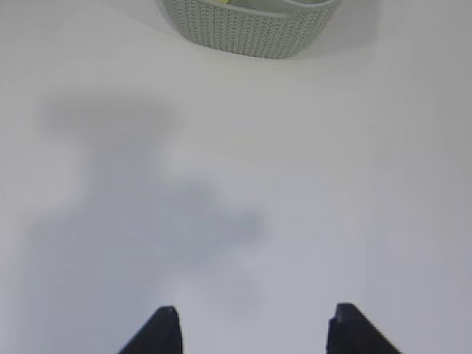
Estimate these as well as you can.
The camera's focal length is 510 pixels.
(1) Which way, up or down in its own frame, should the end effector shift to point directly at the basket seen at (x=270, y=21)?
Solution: Up
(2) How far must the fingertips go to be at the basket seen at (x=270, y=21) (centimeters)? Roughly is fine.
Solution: Around 31 centimeters
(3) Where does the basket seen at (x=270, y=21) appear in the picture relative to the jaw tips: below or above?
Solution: Above
